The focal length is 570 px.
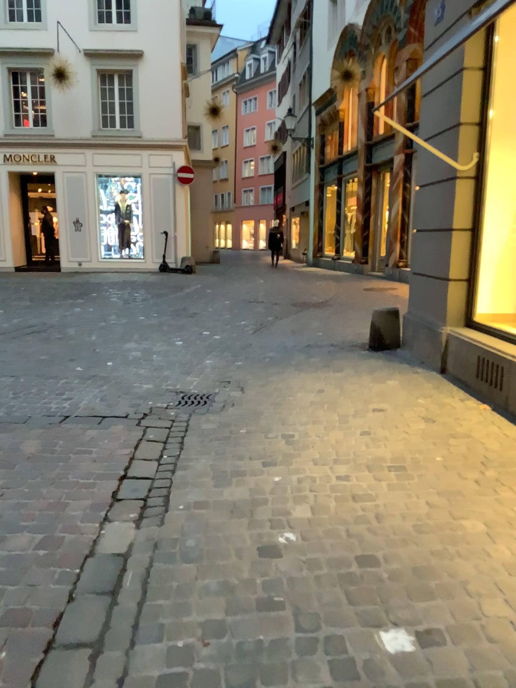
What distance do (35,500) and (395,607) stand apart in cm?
168

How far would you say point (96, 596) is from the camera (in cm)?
197

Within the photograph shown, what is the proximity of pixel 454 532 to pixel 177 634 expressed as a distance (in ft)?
3.87

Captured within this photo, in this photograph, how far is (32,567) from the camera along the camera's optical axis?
212cm

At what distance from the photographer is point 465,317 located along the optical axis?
4668 millimetres

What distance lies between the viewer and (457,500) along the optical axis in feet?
8.41

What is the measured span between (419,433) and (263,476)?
1076 mm

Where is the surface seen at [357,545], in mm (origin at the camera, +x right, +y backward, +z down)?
(397, -2234, 826)

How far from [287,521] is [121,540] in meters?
0.70

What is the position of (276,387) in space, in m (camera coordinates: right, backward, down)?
(0.16, -4.48, 0.40)

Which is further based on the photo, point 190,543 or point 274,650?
point 190,543

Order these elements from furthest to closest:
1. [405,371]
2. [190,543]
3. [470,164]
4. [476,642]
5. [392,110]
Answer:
[405,371] > [470,164] > [392,110] > [190,543] > [476,642]

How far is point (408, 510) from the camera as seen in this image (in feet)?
8.16

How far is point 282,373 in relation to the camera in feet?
15.9

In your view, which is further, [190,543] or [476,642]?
[190,543]

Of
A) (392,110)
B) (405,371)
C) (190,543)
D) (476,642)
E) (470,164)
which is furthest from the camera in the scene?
(405,371)

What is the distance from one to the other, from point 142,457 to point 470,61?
386 centimetres

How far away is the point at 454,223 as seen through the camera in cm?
464

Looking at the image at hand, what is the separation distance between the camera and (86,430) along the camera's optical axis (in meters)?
3.55

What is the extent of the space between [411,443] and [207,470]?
3.89ft

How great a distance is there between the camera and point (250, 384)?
4566mm

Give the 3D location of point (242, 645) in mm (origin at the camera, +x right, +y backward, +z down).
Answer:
(-46, -1724, 941)
